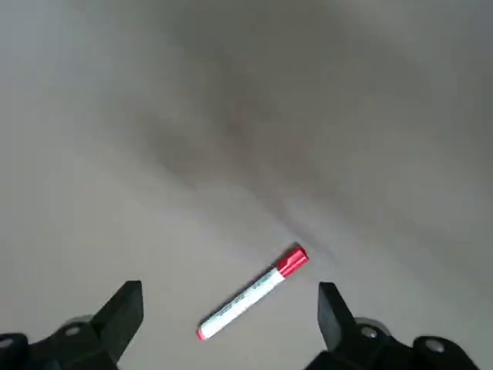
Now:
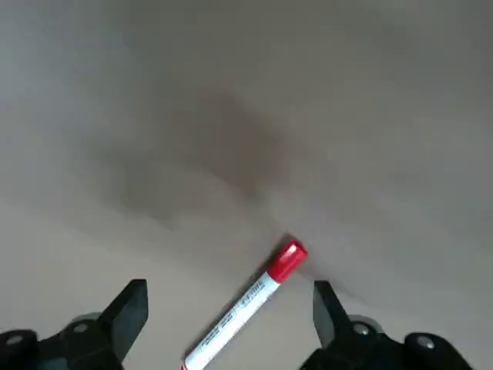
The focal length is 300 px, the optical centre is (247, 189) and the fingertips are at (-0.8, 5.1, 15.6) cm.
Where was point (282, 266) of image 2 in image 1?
[288, 265]
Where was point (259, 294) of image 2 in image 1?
[268, 284]
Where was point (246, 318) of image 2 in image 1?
[256, 299]
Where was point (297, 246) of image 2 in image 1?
[303, 251]
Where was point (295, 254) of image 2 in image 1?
[300, 258]
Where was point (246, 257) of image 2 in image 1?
[258, 252]
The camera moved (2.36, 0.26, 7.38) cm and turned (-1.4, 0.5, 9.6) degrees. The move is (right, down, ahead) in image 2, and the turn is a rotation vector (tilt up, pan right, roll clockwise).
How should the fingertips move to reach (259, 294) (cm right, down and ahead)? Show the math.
In image 1: (268, 284)
Lens distortion: small
With the camera's turn undone = (268, 284) rotated by (1.4, -0.5, -9.6) degrees = (280, 271)
Disparity in y = 271 - 294 = -23 px
Pixels from centre = 271 - 189 = 82 px
Depth = (focal length × move down - pixels from centre × move ahead) / disparity = (300 × 0.26 - 82 × 7.38) / (-23) = (78 - 605.16) / (-23) = -527.16 / (-23) = 22.9 cm
Right of the camera = (x - centre x) × depth / focal length = (259 - 247) × 22.9 / 300 = 0.9 cm
Down from the camera = (y - centre y) × depth / focal length = (294 - 189) × 22.9 / 300 = 8.0 cm
From the fingertips = (right, down, depth) - fingertips = (0.9, 8.0, 22.9) - (-0.8, 5.1, 15.6) = (1.7, 2.9, 7.3) cm
Between the fingers? no
